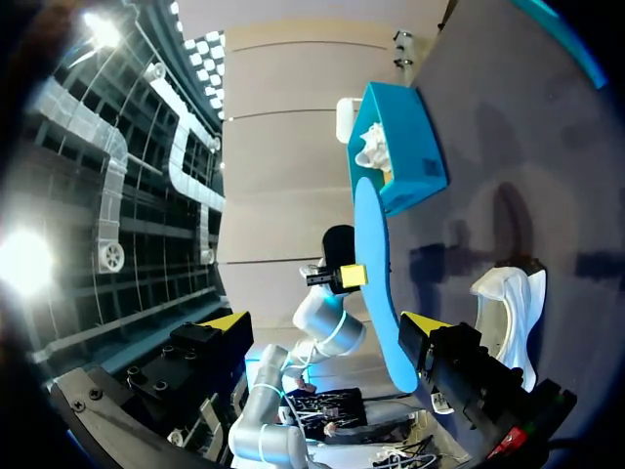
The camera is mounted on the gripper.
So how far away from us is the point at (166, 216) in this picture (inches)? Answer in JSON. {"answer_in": 169.4}
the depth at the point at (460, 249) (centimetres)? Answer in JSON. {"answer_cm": 37.0}
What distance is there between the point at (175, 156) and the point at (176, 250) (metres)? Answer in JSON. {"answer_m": 2.647}
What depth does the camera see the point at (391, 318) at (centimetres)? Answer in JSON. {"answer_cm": 18.7}
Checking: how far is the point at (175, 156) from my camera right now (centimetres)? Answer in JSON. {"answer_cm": 413.6}
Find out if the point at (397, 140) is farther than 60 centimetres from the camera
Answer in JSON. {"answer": false}
